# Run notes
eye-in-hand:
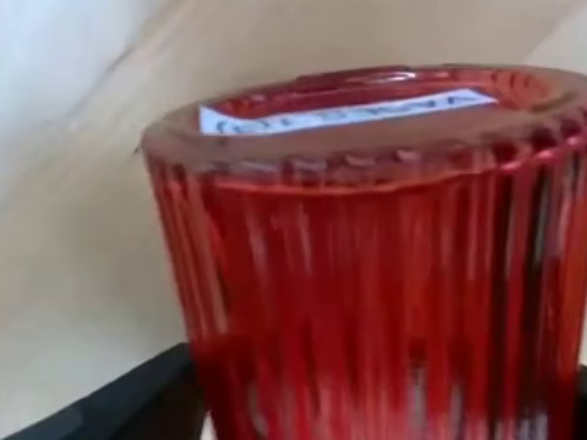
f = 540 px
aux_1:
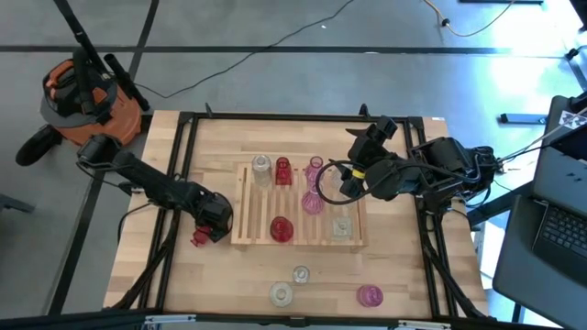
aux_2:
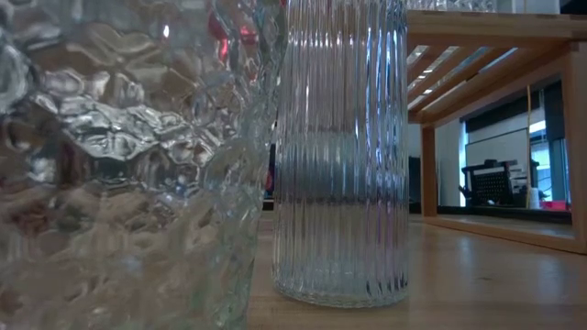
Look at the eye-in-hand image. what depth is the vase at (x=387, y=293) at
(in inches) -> 2.5 inches
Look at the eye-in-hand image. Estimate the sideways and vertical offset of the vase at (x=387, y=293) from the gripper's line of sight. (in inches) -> right: 0.0 inches; up: 1.2 inches
